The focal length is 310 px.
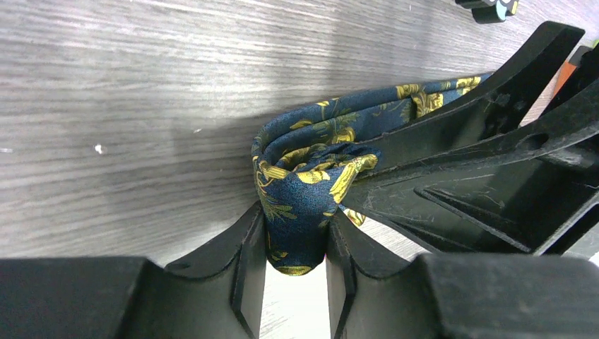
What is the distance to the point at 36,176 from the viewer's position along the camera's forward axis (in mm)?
99

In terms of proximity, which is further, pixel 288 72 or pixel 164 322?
pixel 288 72

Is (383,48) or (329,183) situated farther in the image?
(383,48)

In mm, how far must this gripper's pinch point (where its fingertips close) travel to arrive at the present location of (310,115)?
49

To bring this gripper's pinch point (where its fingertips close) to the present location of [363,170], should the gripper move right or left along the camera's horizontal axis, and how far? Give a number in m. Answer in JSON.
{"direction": "right", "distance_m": 0.032}

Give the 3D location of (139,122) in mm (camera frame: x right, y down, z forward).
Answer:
(-60, -18, 114)

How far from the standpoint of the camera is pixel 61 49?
0.310ft

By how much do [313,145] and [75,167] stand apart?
101mm

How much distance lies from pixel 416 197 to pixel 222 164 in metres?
0.089

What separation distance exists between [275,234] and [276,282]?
0.245ft

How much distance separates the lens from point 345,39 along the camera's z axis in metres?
0.167

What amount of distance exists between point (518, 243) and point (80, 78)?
17.5 centimetres

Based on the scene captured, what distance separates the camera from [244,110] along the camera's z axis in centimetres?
14.0

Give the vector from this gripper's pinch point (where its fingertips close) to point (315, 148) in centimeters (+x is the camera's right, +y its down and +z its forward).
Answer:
(1.1, -2.9, 0.7)

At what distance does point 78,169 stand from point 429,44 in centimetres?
22.3

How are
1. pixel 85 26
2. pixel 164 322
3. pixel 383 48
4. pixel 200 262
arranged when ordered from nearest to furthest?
pixel 164 322 < pixel 200 262 < pixel 85 26 < pixel 383 48

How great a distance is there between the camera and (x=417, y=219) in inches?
5.65

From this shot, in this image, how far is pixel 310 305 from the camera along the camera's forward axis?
214 mm

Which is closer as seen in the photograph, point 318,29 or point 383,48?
point 318,29

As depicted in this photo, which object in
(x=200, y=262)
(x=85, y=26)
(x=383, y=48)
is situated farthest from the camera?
(x=383, y=48)

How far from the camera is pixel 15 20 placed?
87mm

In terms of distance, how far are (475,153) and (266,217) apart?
87 millimetres

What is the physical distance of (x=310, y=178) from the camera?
109 mm

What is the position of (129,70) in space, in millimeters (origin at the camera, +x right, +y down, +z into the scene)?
(-60, -36, 108)

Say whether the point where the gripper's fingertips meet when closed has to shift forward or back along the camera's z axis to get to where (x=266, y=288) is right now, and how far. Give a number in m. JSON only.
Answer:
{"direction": "forward", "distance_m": 0.032}

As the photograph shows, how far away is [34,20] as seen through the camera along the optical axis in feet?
0.293

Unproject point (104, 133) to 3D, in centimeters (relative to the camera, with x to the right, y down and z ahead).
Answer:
(-7.0, -1.4, 10.8)
